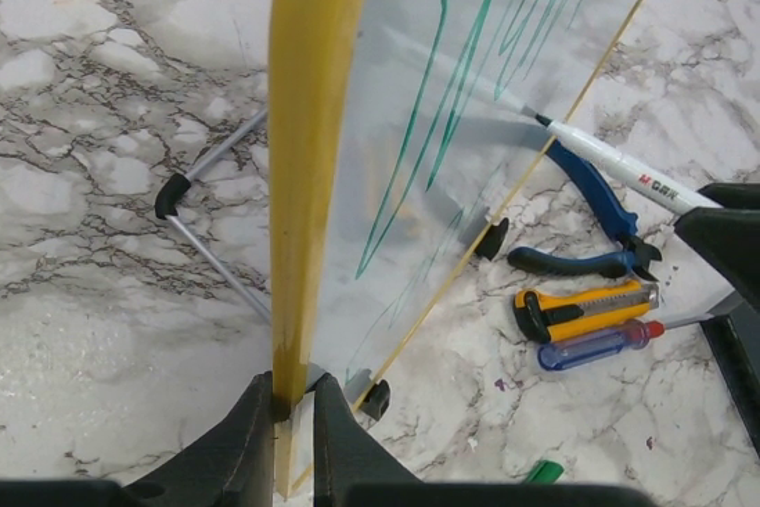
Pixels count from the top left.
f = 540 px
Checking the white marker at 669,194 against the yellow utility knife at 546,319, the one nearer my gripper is the white marker.
